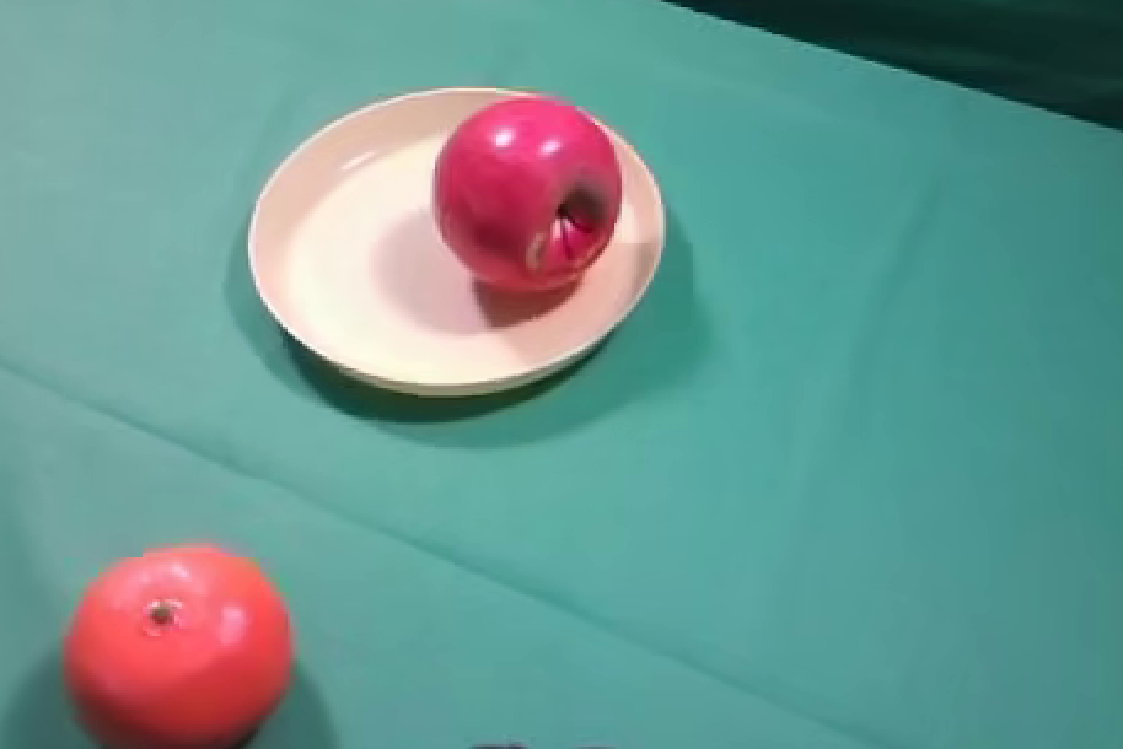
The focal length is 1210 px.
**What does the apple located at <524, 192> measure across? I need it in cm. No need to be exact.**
8 centimetres

